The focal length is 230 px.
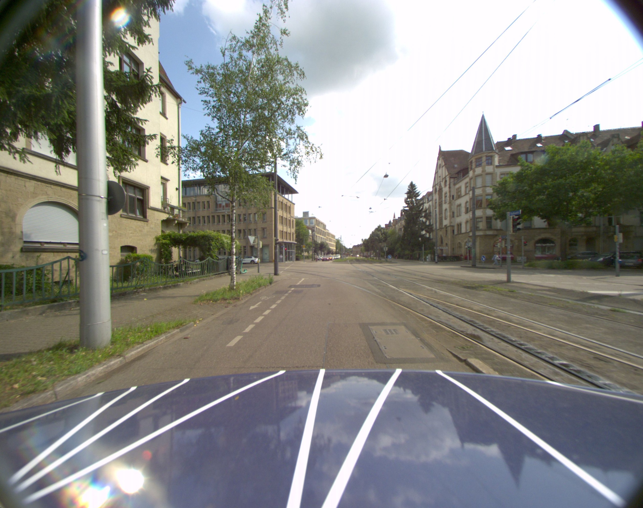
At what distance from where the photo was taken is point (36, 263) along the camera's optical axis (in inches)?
337

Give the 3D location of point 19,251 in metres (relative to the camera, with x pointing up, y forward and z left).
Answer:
(0.20, 8.09, 10.86)

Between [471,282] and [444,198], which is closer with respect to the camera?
[471,282]

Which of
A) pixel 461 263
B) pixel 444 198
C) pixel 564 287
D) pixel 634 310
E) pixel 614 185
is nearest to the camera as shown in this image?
pixel 634 310

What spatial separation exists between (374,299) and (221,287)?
767 centimetres

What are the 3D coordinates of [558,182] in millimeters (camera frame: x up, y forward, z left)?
(7416, 22569, -23567)

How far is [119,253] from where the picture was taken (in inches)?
467

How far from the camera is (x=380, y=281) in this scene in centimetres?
1599

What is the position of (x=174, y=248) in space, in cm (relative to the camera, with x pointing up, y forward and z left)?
(59, 1619, 1066)

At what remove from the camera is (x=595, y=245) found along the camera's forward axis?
34.4m

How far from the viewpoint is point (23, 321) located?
5261 millimetres

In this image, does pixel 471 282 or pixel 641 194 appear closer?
pixel 471 282

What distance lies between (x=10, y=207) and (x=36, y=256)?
6.03ft

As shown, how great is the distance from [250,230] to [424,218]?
43261 millimetres

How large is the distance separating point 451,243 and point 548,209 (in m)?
24.9

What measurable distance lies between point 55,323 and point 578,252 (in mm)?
54648

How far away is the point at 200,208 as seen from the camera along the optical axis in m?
50.3

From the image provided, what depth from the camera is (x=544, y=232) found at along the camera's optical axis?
35.6m

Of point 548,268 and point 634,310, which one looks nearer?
point 634,310

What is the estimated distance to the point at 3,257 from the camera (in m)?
7.71

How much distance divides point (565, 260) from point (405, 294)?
2599cm

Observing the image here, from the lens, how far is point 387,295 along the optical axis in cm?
1014

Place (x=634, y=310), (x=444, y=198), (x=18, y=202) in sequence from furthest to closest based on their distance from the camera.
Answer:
(x=444, y=198) > (x=18, y=202) > (x=634, y=310)
